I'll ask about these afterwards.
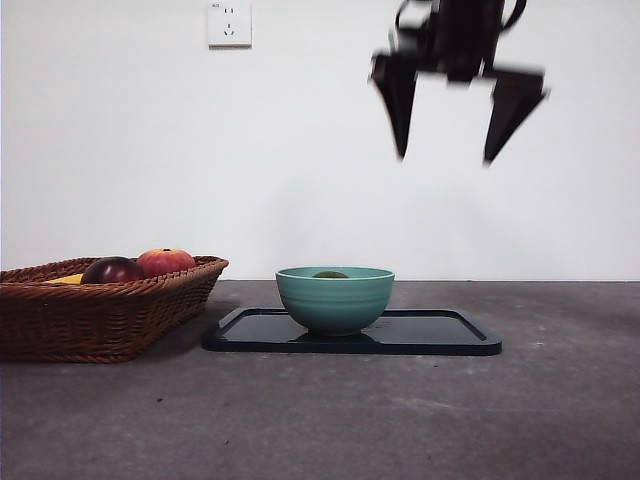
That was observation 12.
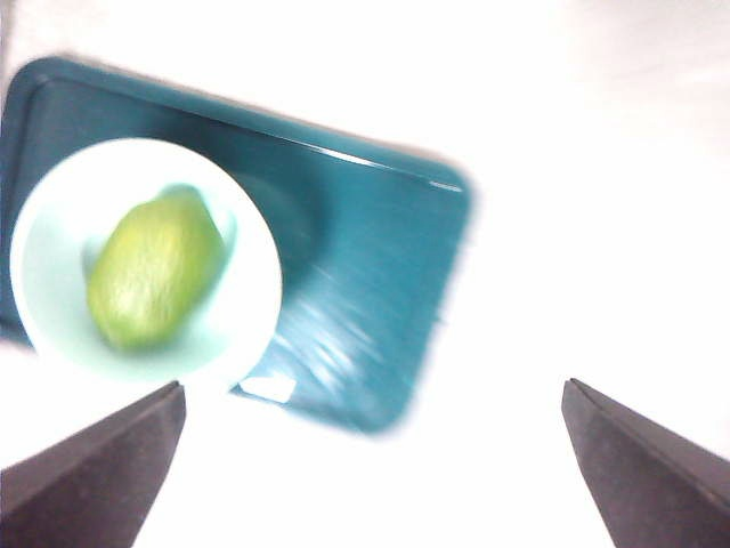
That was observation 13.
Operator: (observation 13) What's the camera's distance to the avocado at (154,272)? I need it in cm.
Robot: The camera is separated from the avocado at (154,272) by 23.3cm.
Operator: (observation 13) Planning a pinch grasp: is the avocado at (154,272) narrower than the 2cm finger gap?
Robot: no
